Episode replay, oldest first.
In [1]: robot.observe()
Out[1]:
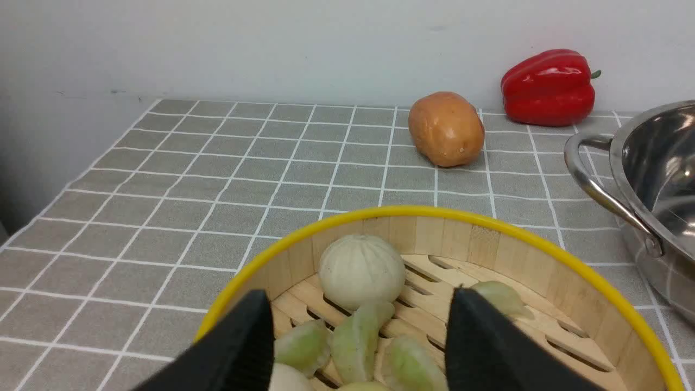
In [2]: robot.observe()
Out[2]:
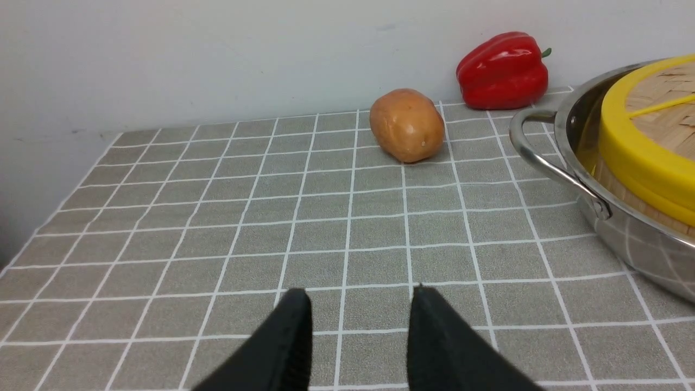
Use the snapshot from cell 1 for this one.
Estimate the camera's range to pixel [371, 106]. 55.4 cm.
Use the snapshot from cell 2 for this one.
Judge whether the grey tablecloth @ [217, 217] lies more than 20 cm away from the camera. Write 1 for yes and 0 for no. 1
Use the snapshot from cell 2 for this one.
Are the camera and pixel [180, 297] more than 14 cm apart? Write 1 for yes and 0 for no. 1
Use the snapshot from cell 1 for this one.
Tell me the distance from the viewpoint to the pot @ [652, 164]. 37.1 cm.
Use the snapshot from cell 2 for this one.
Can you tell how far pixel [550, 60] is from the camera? 52.3 cm.
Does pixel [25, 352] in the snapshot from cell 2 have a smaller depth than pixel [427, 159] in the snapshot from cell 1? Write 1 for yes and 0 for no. 1
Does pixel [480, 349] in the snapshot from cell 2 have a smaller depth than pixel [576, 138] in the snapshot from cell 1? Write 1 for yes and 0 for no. 1
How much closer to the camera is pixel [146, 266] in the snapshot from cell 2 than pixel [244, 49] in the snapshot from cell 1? 15.9 cm.
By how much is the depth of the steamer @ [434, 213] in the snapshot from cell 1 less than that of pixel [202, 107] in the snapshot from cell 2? 23.6 cm.
